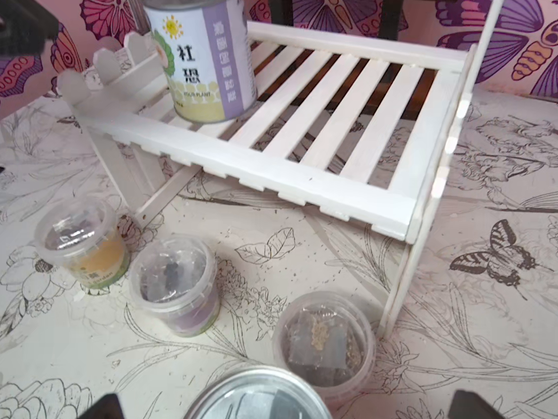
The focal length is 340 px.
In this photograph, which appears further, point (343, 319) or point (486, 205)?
point (486, 205)

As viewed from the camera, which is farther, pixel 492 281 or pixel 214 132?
pixel 492 281

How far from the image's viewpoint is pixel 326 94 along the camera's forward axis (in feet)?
0.99

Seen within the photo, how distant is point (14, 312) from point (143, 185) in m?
0.18

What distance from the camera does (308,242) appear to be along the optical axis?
0.36m

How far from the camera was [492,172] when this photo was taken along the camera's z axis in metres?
0.41

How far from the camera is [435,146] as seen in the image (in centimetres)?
24.1

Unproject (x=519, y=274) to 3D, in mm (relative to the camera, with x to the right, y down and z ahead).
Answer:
(229, 58, 316)

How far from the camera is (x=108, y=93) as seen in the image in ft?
1.01

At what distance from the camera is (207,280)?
0.27m

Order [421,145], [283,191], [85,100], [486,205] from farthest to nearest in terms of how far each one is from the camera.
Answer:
1. [486,205]
2. [85,100]
3. [421,145]
4. [283,191]

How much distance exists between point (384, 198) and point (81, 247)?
0.26 metres

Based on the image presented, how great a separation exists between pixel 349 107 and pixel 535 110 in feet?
1.19

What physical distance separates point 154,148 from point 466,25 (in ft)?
1.66

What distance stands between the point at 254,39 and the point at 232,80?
143 mm

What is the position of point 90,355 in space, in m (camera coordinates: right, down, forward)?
(-0.169, 0.122, 0.307)

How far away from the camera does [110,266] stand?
0.34 metres

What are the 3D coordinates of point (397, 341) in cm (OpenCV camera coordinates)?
(10.3, 10.6, 28.8)

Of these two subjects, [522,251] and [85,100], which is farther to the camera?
[522,251]

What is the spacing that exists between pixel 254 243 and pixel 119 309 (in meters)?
0.15

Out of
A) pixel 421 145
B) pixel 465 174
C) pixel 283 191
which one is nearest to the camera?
pixel 283 191

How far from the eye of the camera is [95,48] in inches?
30.31

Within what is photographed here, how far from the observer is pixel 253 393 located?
0.526 ft
